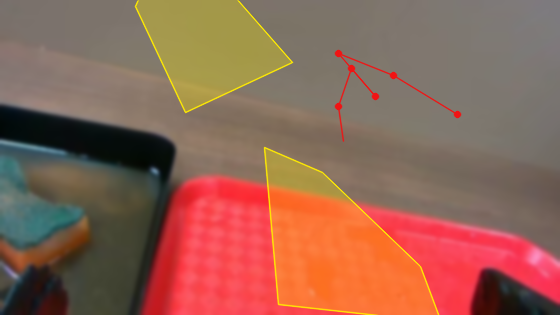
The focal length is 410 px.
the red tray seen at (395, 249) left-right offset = Right 12.2 centimetres
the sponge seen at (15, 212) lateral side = Left
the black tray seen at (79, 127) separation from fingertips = 32.7 centimetres
